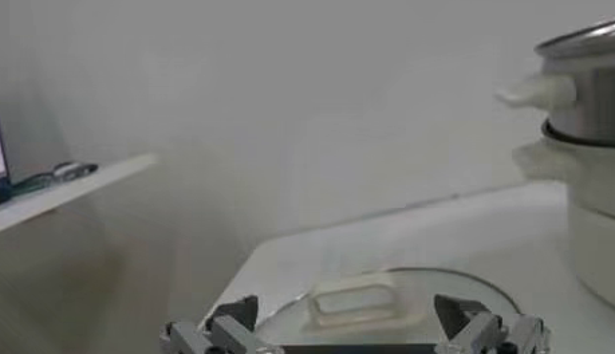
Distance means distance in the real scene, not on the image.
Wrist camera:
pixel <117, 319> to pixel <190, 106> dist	48.5 centimetres
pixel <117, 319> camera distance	91.9 centimetres
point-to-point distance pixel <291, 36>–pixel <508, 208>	42.2 centimetres
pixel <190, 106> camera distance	77.5 centimetres
